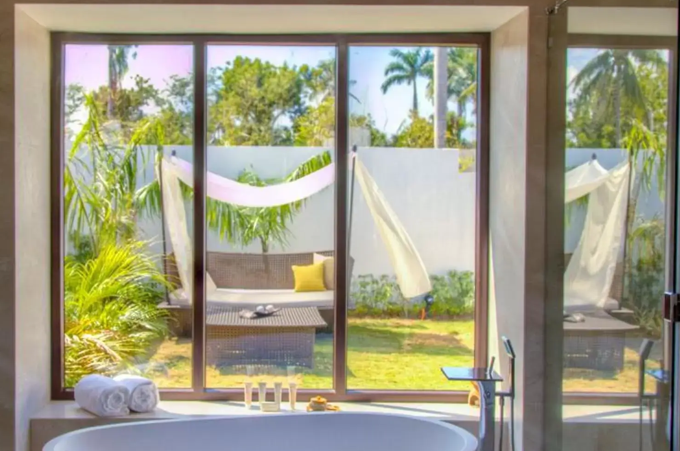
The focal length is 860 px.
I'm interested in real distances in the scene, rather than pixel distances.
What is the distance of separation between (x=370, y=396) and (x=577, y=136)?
5.90 feet

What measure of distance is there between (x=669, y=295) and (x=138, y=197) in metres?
2.67

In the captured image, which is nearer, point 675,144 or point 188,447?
point 675,144

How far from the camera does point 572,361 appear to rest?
12.1ft

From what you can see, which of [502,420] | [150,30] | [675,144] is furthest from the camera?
[150,30]

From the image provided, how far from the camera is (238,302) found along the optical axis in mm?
4550

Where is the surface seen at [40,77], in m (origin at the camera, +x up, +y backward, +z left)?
(0.75, -4.21, 1.52)

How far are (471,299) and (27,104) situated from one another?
247cm

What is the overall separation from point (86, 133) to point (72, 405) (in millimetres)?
1419

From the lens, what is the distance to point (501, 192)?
437 cm

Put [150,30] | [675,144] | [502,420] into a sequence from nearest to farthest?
[675,144] → [502,420] → [150,30]

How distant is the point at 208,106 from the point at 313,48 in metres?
0.63

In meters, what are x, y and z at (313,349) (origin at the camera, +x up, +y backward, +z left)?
(-0.66, -4.59, 0.15)

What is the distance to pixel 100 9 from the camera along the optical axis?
3907mm

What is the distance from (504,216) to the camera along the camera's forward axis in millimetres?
4302

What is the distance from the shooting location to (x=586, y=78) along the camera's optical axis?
3559 mm

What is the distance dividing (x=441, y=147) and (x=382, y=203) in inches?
16.6

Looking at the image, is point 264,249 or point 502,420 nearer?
point 502,420

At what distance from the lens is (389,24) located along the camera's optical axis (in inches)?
169

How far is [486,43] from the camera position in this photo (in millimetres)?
4518

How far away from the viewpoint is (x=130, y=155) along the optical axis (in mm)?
4437

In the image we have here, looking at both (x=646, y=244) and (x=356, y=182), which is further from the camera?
(x=356, y=182)

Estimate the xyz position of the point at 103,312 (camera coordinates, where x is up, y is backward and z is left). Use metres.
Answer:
(-0.46, -4.46, 1.25)
